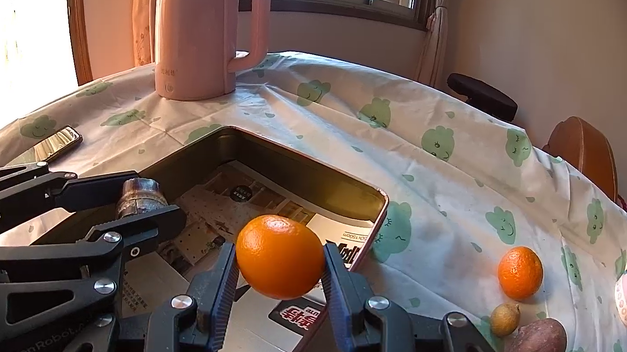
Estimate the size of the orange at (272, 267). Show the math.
Physical size ≈ 3.2 cm
Endpoints: (260, 293), (296, 221)
Size in pixels = sqrt((296 - 260)^2 + (293 - 221)^2) = 80 px
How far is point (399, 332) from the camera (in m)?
0.060
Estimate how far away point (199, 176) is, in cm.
22.7
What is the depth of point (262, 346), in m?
0.128
